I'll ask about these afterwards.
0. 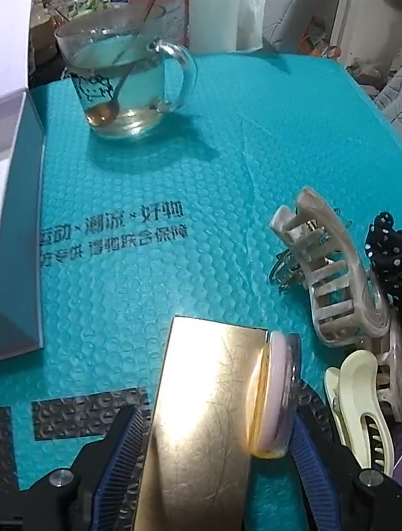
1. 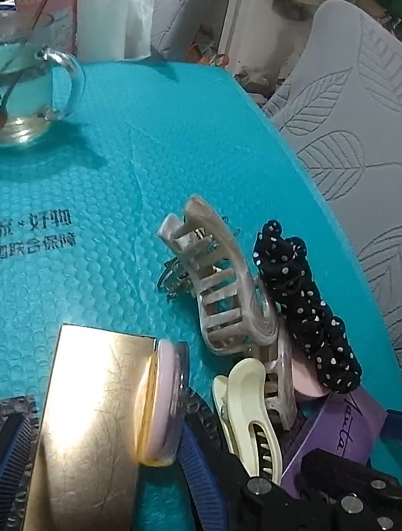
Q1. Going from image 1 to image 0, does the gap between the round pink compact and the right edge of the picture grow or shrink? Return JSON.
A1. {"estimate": "shrink"}

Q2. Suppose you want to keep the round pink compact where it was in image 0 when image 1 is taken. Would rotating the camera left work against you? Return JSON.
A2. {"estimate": "no"}

